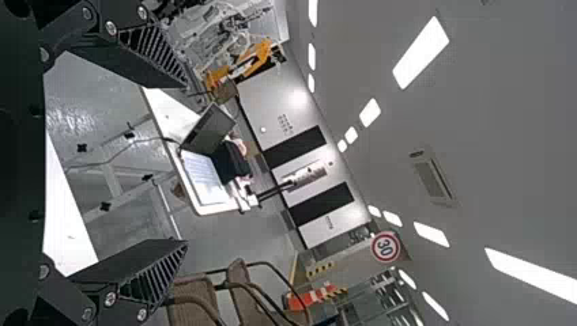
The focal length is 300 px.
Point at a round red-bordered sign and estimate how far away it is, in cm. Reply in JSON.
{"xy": [385, 246], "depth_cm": 469.5}
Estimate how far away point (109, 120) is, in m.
2.238
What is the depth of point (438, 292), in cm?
659.4
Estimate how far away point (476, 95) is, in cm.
257.3
